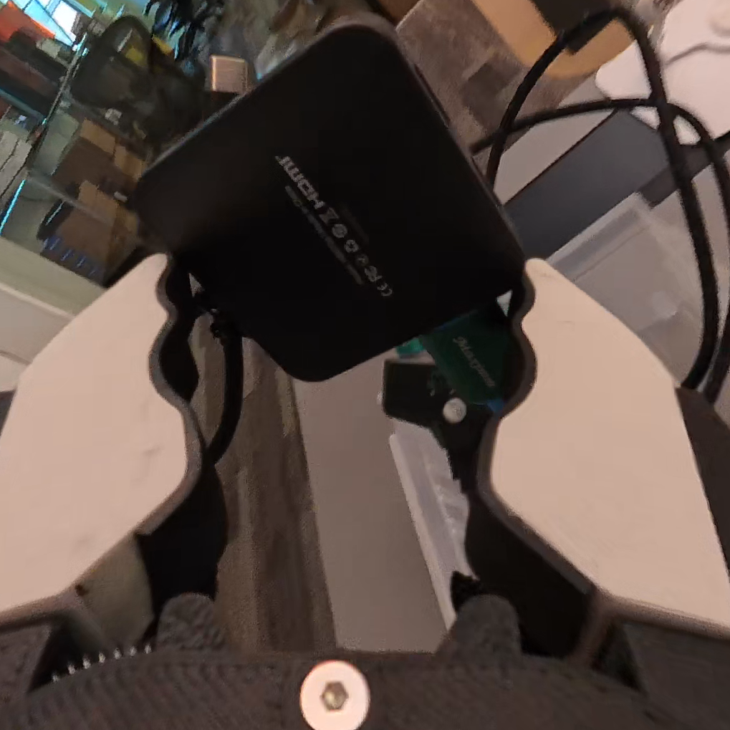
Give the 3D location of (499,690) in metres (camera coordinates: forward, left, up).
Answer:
(0.055, -0.012, -0.028)

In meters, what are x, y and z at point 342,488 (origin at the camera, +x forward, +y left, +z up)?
(0.551, 0.022, -0.106)

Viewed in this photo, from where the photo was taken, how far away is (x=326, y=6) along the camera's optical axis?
8.987 ft

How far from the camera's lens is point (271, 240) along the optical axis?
4.52 inches

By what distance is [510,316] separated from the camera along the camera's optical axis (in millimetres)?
124

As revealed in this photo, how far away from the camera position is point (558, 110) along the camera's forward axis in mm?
378

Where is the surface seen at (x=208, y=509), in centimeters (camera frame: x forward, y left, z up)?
(7.8, 2.1, -1.8)

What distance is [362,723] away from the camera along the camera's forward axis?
0.178 feet

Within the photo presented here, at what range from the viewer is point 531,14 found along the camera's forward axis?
0.342 metres

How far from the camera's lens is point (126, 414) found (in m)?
0.084

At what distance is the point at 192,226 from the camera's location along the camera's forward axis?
11.4cm

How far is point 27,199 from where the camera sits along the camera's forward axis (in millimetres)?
3337
